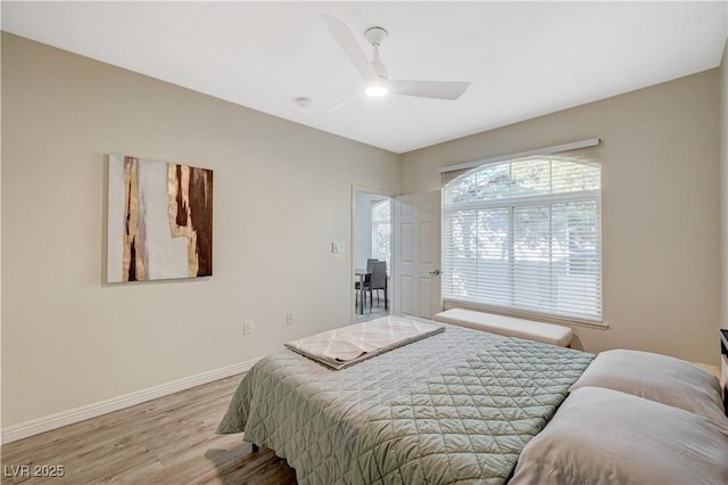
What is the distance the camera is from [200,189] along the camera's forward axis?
2842mm

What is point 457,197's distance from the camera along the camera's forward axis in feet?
13.6

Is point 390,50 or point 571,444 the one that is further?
point 390,50

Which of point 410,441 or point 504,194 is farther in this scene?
point 504,194

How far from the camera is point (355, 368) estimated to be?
5.76 feet

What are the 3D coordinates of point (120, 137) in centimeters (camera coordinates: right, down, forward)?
(-186, -80, 246)

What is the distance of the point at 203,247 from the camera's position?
9.34ft

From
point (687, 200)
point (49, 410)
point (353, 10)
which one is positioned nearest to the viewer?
point (353, 10)

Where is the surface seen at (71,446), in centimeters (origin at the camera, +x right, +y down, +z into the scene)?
(-182, 127, 200)

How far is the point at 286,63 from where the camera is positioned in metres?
2.38

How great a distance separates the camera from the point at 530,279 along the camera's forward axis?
11.5ft

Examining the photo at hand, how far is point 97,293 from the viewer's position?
2.37 m

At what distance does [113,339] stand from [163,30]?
2.20m

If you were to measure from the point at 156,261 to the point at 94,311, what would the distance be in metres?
0.52

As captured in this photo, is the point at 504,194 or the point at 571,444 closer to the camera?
the point at 571,444

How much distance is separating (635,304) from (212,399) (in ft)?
12.1

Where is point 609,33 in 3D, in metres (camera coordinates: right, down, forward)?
(1.55, -1.32, 2.05)

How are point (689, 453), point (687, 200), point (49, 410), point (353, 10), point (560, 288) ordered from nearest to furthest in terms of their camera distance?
point (689, 453)
point (353, 10)
point (49, 410)
point (687, 200)
point (560, 288)

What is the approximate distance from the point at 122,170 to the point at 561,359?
3270 millimetres

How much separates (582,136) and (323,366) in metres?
3.19

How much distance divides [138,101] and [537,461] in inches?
130

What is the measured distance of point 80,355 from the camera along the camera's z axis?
90.7 inches

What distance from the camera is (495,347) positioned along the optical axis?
2088mm
